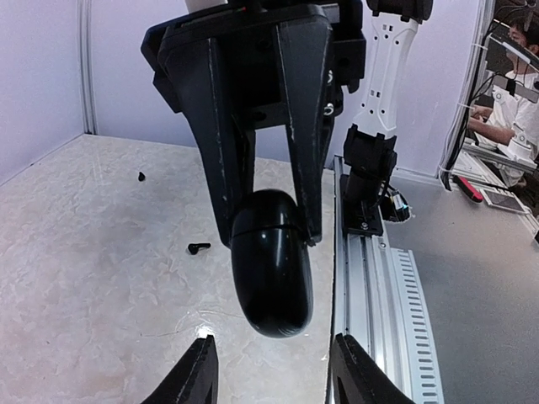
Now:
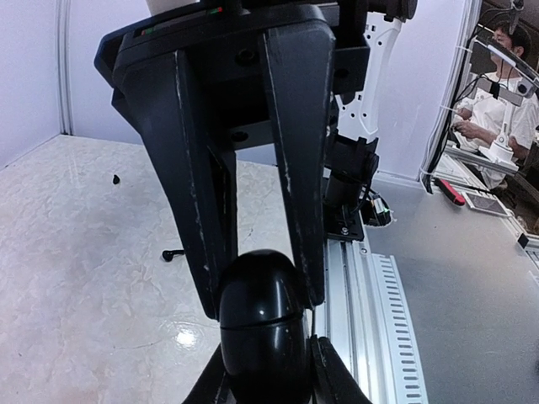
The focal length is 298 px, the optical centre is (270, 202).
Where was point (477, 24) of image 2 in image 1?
[493, 21]
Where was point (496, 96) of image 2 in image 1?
[512, 93]
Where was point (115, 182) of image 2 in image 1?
[141, 179]
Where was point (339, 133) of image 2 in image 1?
[358, 129]
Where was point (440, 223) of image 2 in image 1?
[458, 219]
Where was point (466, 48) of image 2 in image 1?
[482, 45]
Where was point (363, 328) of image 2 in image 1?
[381, 319]
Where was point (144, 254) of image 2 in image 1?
[170, 247]
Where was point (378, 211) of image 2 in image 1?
[397, 207]
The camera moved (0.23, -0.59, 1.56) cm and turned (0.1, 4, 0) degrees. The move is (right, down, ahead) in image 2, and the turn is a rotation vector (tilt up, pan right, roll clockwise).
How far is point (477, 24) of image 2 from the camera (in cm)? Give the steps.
Match in image 1: (493, 21)
Lens distortion: too large to triangulate
Estimated depth: about 47.2 cm
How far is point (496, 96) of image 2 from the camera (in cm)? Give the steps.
Match in image 1: (512, 93)
Lens distortion: too large to triangulate
Estimated depth: about 55.8 cm
